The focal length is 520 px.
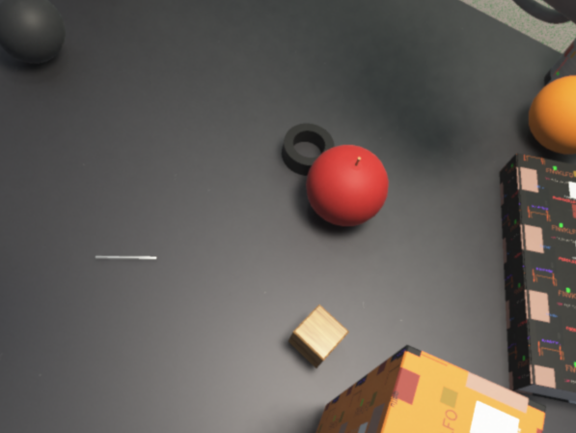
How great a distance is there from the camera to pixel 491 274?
19.30 inches

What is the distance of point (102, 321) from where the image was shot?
16.56 inches

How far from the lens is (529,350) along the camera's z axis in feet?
1.39

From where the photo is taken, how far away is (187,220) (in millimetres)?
473

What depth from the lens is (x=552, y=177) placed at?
0.51m

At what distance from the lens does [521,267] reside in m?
0.46

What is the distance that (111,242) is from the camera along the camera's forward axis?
45.4cm

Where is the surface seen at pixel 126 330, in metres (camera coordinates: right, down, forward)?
(-0.132, 0.093, 0.420)

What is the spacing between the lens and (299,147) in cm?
52.9

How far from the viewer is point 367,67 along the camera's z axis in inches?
23.34
